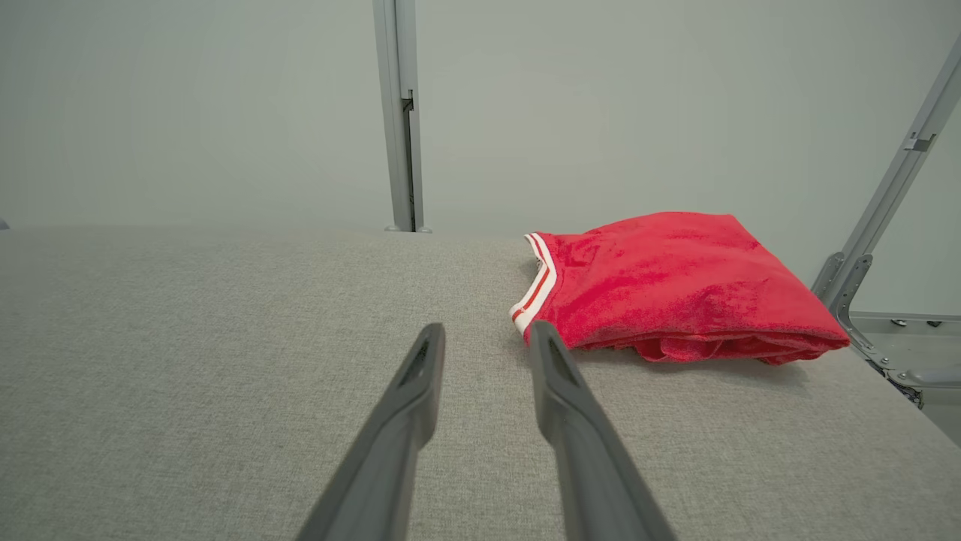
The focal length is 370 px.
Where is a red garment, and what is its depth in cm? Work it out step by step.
Location: (662, 284)
Opposite edges: (532, 284), (807, 290)
Apparent span = sqrt((807 - 532)**2 + (290 - 284)**2) = 275 px
Actual span ~ 19.1 cm
Depth = focal length * actual span / apparent span = 370 * 19.1 / 275 = 25.7 cm
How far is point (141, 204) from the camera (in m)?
0.805
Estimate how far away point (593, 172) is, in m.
0.742
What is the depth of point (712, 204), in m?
0.760
